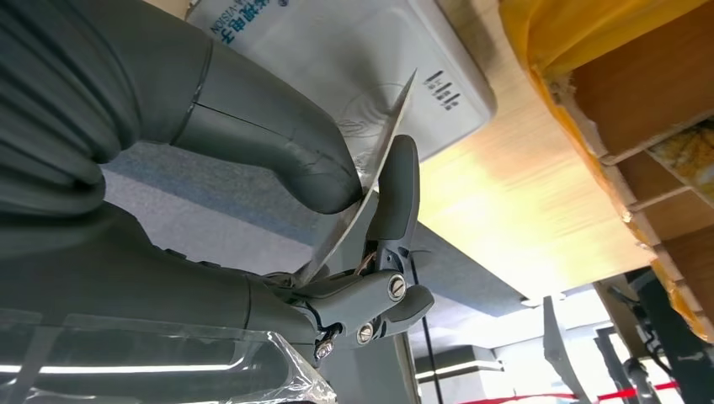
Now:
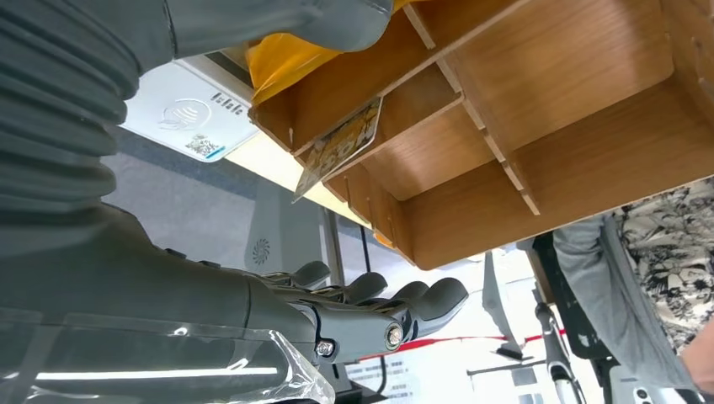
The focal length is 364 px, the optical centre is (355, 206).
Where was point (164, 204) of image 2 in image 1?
[216, 243]
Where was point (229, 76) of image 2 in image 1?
[458, 45]
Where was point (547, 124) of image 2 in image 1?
out of view
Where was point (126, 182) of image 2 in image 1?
[182, 221]
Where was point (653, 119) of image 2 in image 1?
out of view
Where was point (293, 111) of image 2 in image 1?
[579, 94]
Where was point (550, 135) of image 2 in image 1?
out of view
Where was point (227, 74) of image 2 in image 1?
[456, 42]
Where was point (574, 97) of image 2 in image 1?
out of view
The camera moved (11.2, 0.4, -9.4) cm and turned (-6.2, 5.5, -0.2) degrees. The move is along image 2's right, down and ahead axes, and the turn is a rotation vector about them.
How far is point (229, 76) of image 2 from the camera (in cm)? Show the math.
Match in image 1: (458, 45)
Lens distortion: small
With the camera's turn undone = (458, 45) rotated by (6.2, -5.5, 0.2) degrees = (426, 0)
Parallax in x = 426 - 229 = 197 px
Pixels from centre = 426 - 355 = 71 px
Depth = (focal length * move right - pixels from centre * move ahead) / parallax = (364 * 11.2 - 71 * (-9.4)) / 197 = (4076.8 - (-667.4)) / 197 = 4744.2 / 197 = 24.1 cm
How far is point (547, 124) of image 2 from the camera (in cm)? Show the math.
Match in image 1: out of view, so can't triangulate
Depth by eye ≈ 24.5 cm
